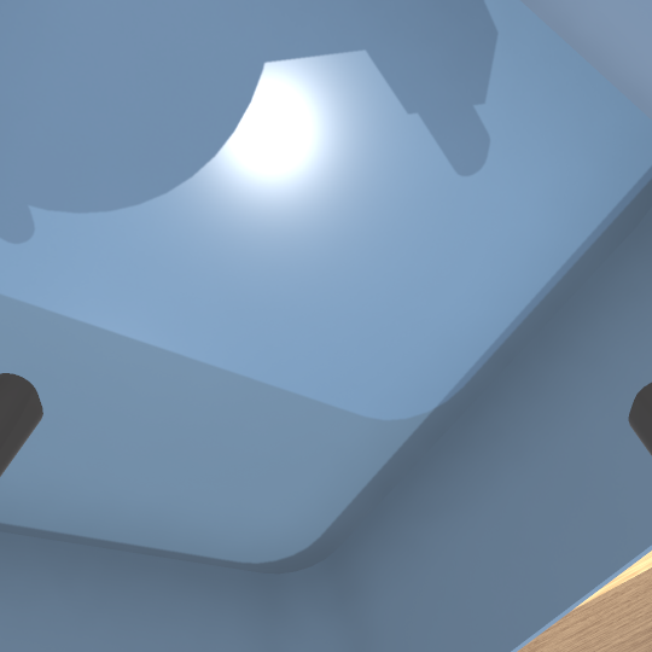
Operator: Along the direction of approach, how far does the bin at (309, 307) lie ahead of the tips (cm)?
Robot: 6.4 centimeters
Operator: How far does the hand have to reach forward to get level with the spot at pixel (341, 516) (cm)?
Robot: 7.8 centimeters
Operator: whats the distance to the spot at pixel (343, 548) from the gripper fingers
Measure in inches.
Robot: 6.3 inches
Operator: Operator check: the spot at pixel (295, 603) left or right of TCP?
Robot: left
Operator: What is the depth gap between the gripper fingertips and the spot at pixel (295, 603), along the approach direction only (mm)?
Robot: 63 millimeters
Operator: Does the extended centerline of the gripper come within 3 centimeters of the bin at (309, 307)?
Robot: yes
